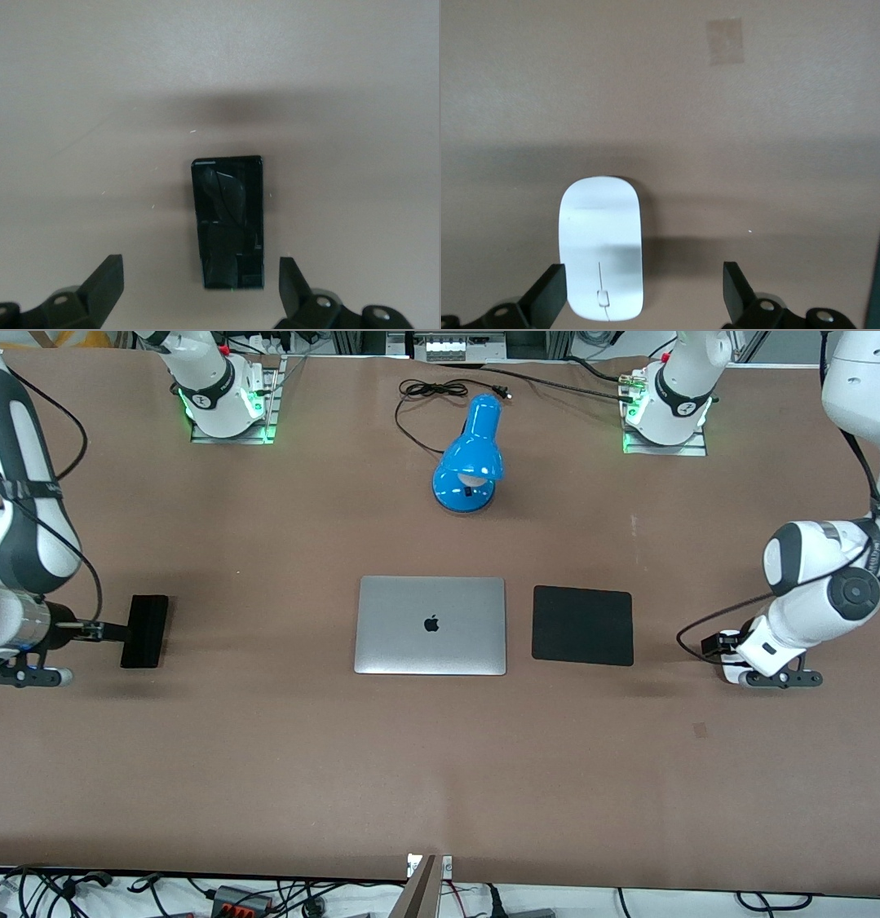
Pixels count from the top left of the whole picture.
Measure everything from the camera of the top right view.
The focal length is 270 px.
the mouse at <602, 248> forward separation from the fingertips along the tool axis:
2cm.
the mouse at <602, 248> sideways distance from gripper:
Left: 3cm.
